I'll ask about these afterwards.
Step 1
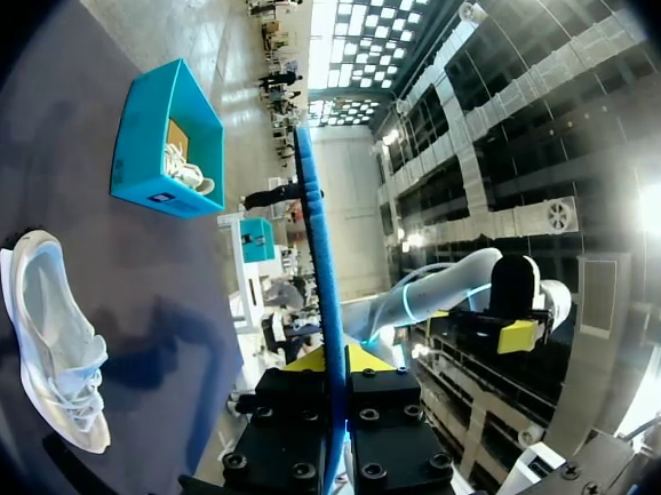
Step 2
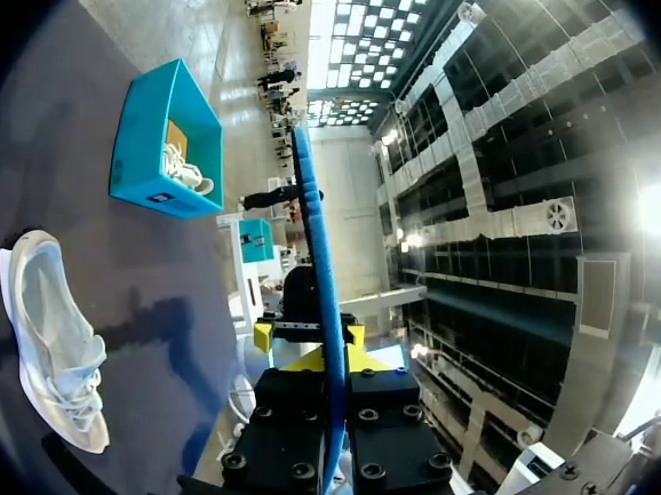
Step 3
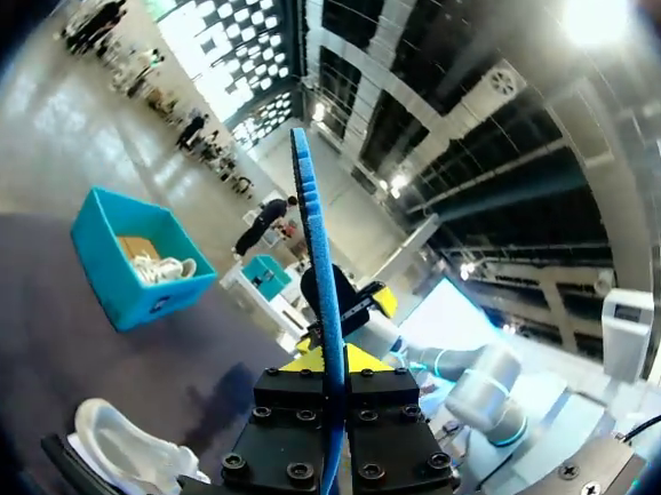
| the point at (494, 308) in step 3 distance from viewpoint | 21.1 feet |
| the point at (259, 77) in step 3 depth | 21.0 feet |
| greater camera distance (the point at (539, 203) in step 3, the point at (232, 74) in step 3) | The point at (232, 74) in step 3 |
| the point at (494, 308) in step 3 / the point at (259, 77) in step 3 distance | 35.9 feet |
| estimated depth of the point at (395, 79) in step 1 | 25.0 feet |
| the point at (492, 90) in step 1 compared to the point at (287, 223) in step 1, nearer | The point at (492, 90) in step 1 |
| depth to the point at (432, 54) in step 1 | 18.1 feet |
